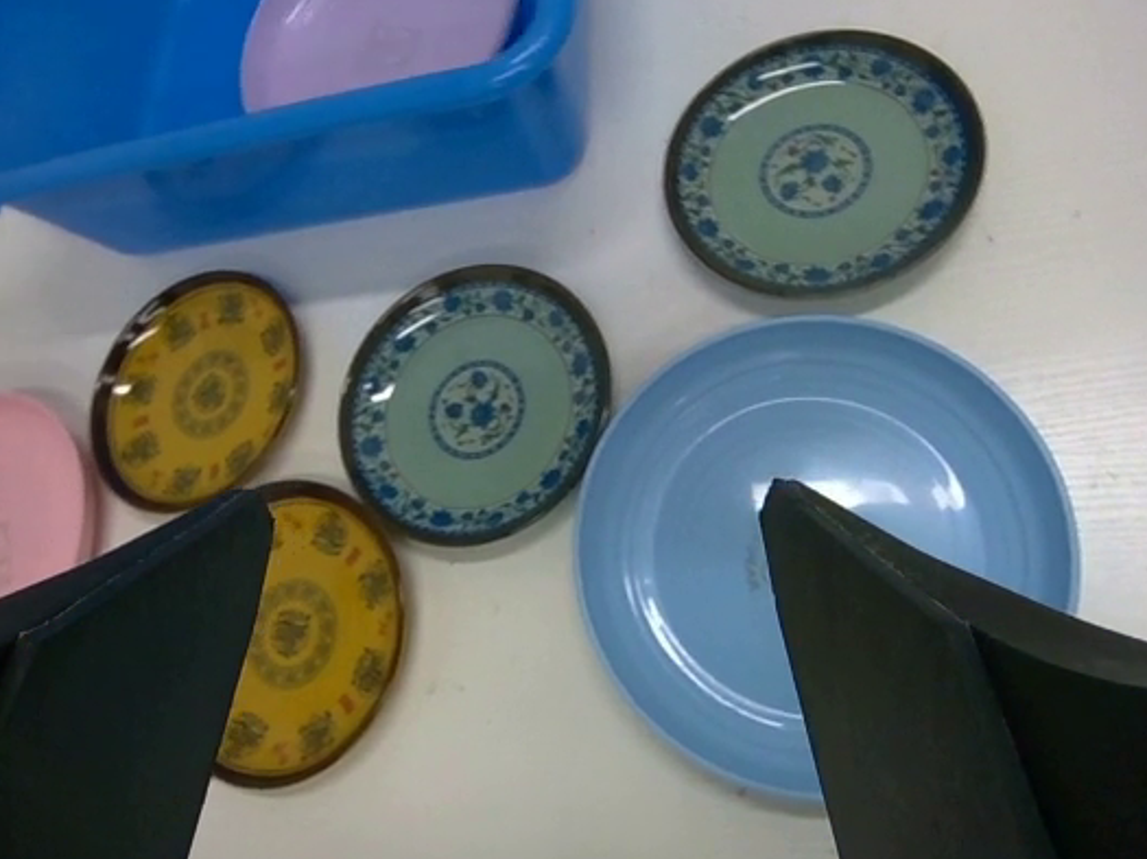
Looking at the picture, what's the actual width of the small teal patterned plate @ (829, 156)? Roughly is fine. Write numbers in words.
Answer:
fifteen centimetres
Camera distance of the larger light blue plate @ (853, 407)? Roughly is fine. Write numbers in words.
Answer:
forty centimetres
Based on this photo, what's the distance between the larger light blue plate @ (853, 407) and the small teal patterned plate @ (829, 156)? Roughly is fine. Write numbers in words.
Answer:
fourteen centimetres
